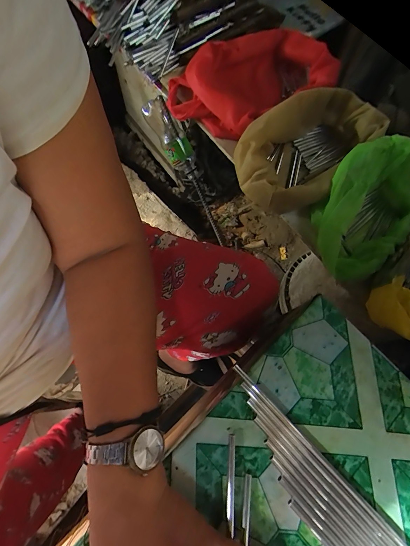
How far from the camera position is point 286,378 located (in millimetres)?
270

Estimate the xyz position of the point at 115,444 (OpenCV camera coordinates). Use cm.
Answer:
(-6.9, 13.1, 20.4)

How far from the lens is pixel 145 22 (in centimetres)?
56.2

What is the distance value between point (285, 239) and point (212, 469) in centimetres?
72.3

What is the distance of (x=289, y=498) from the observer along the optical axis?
0.236m

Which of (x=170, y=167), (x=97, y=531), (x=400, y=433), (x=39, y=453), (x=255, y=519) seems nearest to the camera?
(x=97, y=531)

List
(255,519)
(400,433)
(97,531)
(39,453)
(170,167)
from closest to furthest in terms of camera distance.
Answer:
(97,531)
(255,519)
(400,433)
(39,453)
(170,167)

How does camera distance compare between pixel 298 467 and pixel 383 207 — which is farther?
pixel 383 207

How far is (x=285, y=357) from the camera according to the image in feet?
0.904

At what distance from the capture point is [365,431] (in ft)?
0.848

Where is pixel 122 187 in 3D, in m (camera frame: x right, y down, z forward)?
(-0.075, -0.078, 0.243)

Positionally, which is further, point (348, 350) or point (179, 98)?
point (179, 98)

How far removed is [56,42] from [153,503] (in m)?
0.315

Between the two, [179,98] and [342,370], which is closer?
[342,370]

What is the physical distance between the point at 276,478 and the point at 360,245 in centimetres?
37.9

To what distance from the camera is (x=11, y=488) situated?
432 mm

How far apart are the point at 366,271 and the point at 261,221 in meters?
0.487

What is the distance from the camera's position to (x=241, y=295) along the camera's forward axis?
1.148ft

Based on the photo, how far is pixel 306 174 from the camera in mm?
505

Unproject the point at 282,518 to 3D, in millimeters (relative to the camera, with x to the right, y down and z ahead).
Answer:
(67, 215, 233)

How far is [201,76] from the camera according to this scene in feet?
1.703

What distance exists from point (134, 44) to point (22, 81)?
0.555 m

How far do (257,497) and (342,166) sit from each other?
46.5 cm
